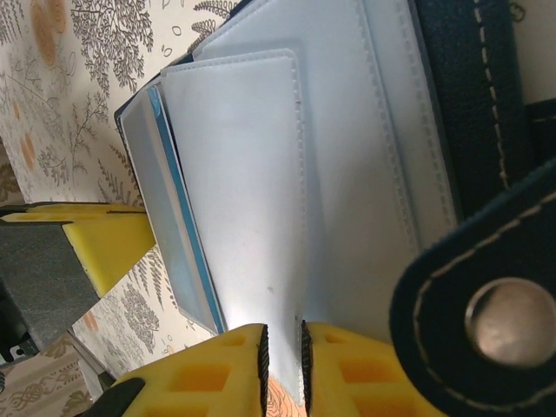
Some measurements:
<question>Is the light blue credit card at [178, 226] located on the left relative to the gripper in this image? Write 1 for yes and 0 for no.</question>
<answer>1</answer>
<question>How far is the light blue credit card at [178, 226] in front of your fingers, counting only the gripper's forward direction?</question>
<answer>46 millimetres</answer>
